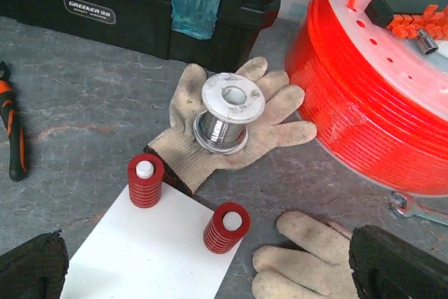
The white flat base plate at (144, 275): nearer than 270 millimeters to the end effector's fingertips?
Yep.
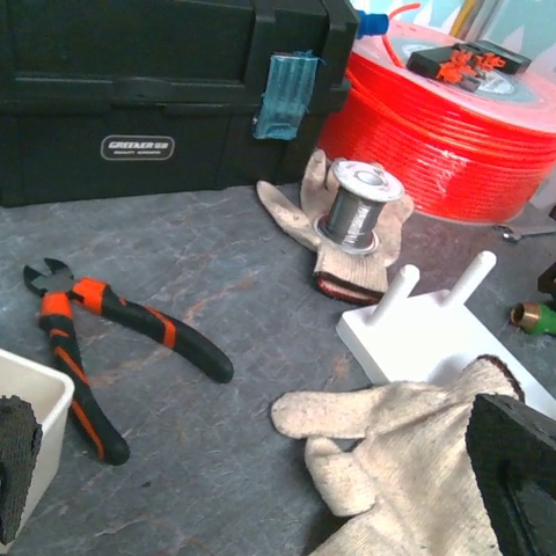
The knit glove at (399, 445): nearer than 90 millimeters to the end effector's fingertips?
Nope.
